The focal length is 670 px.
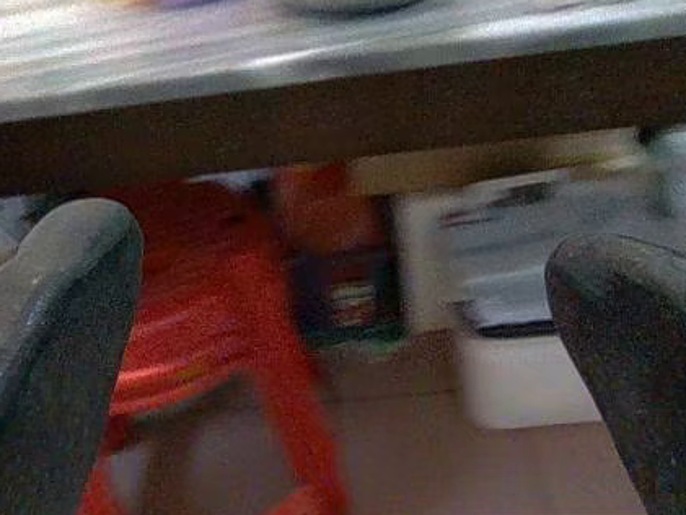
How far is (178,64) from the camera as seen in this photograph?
0.43 m

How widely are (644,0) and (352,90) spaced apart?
19.3 cm

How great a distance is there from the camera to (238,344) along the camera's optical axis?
696mm

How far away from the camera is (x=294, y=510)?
0.84m

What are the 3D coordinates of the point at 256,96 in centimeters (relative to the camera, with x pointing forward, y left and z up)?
(42.1, 5.6, 10.4)

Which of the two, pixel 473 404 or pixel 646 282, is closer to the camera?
pixel 646 282

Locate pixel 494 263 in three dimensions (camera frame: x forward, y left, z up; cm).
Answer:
(89.9, -20.1, -0.7)

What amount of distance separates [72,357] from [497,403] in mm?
959

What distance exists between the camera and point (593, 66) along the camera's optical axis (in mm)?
412

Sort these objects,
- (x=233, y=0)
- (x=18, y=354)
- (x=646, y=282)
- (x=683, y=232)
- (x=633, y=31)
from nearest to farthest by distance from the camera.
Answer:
(x=18, y=354), (x=646, y=282), (x=633, y=31), (x=233, y=0), (x=683, y=232)

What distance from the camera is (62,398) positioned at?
0.07 m

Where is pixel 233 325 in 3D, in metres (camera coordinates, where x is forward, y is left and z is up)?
(0.685, 0.113, -0.069)

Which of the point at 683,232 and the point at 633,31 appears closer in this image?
the point at 633,31

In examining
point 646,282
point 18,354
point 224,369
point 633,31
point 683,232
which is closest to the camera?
point 18,354

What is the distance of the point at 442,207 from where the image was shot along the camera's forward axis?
1.06m

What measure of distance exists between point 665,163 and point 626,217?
19.7 cm

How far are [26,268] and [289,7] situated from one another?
18.41 inches

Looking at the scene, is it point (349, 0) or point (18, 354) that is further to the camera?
point (349, 0)

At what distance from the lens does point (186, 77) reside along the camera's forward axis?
16.21 inches

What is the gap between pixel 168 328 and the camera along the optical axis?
64.4 centimetres

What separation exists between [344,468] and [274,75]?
0.73 metres

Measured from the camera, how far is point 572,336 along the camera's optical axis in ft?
0.33

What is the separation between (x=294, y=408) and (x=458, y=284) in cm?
27.7
